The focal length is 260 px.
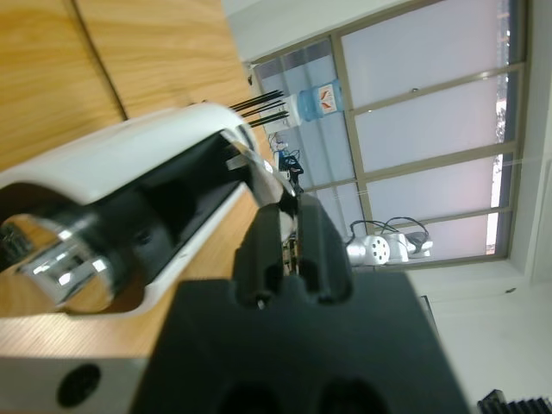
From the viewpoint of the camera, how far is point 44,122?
0.916 ft

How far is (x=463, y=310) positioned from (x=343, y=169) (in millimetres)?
1728

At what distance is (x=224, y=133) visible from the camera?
22.7cm

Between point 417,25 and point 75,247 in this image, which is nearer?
point 75,247

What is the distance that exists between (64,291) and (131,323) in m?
0.267

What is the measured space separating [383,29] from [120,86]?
219.0cm

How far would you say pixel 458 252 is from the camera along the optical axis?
8.901 ft

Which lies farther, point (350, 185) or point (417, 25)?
point (350, 185)

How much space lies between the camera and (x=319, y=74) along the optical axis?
2126 mm

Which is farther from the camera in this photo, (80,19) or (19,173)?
(80,19)

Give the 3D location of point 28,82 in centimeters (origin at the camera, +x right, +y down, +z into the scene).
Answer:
(-27.5, -15.3, 26.6)

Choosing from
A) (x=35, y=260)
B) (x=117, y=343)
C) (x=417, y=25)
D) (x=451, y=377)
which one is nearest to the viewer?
(x=451, y=377)

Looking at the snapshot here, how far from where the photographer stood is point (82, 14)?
1.091 feet

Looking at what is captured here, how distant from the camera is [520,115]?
6.504 feet

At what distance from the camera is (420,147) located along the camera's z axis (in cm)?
226.3

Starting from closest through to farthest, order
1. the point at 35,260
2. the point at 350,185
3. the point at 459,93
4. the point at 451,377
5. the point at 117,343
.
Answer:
the point at 451,377 < the point at 35,260 < the point at 117,343 < the point at 459,93 < the point at 350,185

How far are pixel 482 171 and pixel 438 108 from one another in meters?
0.720

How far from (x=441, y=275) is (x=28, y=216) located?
10.489ft

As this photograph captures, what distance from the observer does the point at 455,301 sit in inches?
96.70

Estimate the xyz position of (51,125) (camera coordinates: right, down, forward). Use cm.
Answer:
(-26.2, -11.2, 28.6)

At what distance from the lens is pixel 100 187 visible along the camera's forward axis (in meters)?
0.122

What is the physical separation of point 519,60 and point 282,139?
187.9 cm

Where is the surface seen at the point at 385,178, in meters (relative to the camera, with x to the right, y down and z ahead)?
(0.998, -0.431, 2.469)
